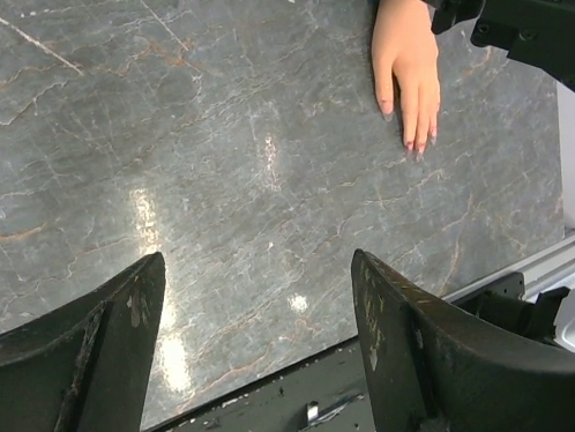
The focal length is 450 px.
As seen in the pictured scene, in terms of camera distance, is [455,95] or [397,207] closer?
[397,207]

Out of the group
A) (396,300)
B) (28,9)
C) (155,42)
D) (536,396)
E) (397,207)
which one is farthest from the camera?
(397,207)

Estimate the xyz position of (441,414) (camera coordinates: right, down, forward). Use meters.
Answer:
(0.027, 0.034, 0.080)

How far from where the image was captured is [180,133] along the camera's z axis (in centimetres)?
37.3

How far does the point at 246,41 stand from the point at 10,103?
0.663 feet

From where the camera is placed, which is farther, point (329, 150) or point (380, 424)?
point (329, 150)

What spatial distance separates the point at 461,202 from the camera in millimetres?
597

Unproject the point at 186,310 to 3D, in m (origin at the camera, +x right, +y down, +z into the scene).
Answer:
(-0.087, 0.081, 0.387)

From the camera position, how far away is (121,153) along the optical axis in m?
0.347

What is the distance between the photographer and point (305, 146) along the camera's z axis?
44.8 cm

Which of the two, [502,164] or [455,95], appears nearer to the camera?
[455,95]

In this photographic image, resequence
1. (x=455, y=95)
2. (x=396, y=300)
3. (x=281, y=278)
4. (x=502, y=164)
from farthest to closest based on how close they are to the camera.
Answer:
(x=502, y=164), (x=455, y=95), (x=281, y=278), (x=396, y=300)

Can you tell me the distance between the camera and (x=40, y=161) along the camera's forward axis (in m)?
0.314

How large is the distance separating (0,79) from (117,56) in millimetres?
84

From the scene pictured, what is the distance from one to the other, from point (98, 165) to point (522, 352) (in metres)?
0.325

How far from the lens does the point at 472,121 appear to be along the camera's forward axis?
1.972 feet

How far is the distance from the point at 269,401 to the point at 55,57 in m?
0.354

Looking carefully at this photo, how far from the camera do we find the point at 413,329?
9.4 centimetres

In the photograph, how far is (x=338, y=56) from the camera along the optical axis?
18.29 inches

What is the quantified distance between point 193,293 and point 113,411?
296 mm

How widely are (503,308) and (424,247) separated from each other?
136 millimetres

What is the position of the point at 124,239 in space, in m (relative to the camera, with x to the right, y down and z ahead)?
(-0.130, 0.019, 0.352)

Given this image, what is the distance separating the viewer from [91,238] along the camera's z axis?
338 mm
